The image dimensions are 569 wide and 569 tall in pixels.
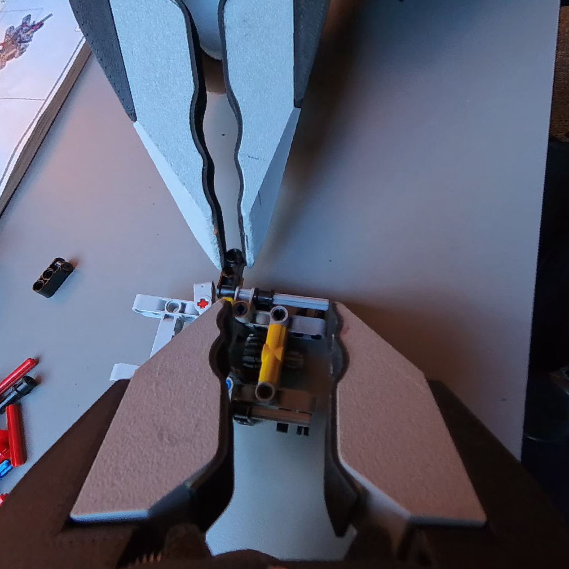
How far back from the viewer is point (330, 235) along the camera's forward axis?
18.7 cm

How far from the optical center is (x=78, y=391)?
0.174m

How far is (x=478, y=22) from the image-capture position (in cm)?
23.2

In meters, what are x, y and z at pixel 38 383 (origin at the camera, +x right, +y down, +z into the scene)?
(-0.128, 0.053, 0.181)

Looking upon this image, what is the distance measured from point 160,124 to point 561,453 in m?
0.220

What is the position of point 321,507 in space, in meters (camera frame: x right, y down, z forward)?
(0.014, 0.087, 0.129)

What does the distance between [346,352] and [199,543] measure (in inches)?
2.44

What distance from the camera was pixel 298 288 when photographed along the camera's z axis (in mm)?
177

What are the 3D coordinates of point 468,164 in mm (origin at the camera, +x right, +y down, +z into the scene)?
(90, -56, 190)

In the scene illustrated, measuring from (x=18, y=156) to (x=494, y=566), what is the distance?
32.1cm

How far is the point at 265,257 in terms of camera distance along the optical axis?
0.189 m

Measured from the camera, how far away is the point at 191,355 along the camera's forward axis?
3.90 inches

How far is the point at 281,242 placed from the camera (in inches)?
7.50

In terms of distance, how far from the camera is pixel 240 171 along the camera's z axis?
15.2cm

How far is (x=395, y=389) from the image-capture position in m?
0.087
